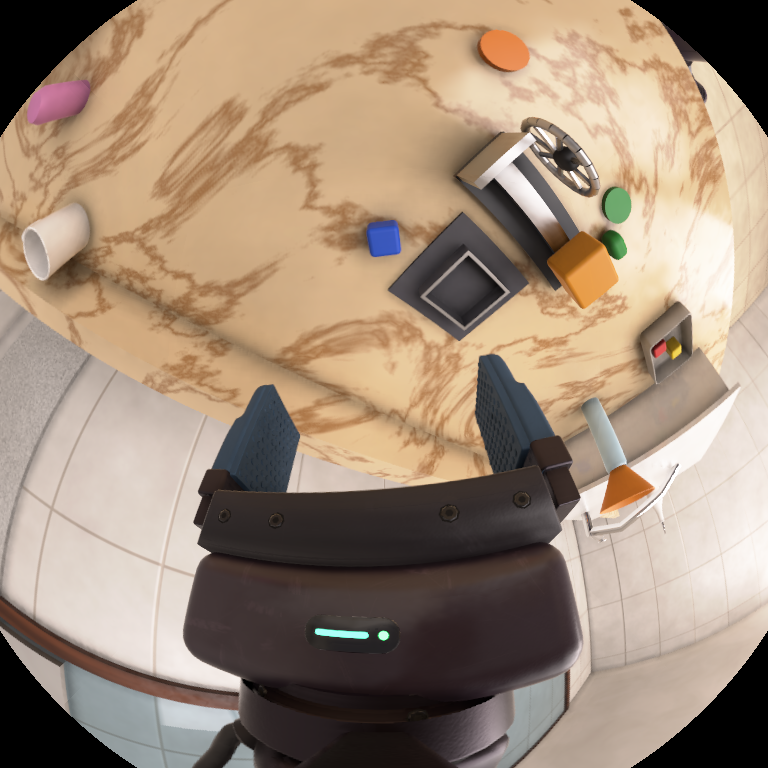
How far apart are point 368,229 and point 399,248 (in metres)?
0.030

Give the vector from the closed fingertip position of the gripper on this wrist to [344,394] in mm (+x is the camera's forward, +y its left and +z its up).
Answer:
(250, 52, -7)

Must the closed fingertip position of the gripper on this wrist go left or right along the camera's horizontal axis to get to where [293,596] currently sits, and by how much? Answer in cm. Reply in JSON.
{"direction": "left", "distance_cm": 1.7}

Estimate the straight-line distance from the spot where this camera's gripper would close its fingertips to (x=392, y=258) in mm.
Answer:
161

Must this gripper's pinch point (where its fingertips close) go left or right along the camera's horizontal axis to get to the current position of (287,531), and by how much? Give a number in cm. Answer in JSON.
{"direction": "left", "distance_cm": 2.1}

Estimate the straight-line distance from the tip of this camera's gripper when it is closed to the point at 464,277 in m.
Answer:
0.177

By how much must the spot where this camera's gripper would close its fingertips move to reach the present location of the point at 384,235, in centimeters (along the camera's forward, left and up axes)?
(6.3, -0.3, 12.4)

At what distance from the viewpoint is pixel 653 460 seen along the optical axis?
0.347m

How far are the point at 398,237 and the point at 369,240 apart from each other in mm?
23

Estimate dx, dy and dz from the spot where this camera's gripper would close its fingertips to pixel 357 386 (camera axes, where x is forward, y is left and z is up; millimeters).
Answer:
(237, 33, 5)

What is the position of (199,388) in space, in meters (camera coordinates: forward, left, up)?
(0.249, 0.197, -0.005)

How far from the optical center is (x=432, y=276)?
239 mm

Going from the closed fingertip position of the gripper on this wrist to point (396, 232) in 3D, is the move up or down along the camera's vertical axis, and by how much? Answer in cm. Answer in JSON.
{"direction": "up", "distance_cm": 12.6}

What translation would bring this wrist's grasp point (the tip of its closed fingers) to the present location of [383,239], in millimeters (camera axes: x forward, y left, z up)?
(66, -2, 122)

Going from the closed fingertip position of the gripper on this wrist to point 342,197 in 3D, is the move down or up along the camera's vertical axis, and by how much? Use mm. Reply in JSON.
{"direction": "up", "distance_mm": 162}

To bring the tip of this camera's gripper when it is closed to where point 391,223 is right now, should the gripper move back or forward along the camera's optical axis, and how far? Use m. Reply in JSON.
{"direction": "forward", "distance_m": 0.064}

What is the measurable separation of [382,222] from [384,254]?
0.029 metres

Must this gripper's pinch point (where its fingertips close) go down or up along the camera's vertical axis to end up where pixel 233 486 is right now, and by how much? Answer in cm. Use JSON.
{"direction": "down", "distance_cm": 2.9}

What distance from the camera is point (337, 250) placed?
228mm

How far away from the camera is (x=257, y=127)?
13.4 centimetres
